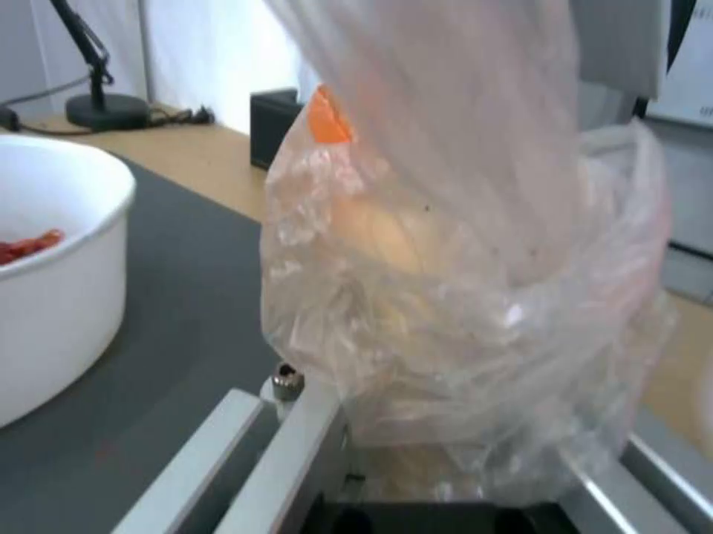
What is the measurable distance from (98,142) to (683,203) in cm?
293.0

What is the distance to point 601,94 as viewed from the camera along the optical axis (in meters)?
2.256

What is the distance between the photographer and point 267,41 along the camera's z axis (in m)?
0.723

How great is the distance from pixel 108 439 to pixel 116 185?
0.166 metres

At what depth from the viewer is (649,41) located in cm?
116.2

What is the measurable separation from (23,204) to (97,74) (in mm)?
496

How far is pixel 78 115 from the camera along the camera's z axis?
0.685 meters

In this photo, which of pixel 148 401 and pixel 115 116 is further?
pixel 115 116

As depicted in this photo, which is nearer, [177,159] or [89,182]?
[89,182]

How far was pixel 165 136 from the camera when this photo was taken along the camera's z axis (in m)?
0.717

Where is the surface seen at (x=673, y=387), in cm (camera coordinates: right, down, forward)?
(32.7, 9.1, 37.7)

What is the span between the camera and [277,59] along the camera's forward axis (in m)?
0.725

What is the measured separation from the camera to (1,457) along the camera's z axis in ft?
0.768

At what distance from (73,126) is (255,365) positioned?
64.3 centimetres

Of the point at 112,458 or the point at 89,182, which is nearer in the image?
the point at 112,458

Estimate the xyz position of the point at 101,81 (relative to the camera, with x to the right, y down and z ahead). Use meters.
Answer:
(-0.523, -0.289, 0.721)

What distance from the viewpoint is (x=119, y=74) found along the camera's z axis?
2.890 ft

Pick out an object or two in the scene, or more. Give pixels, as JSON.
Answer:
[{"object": "small bag", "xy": [460, 297]}]
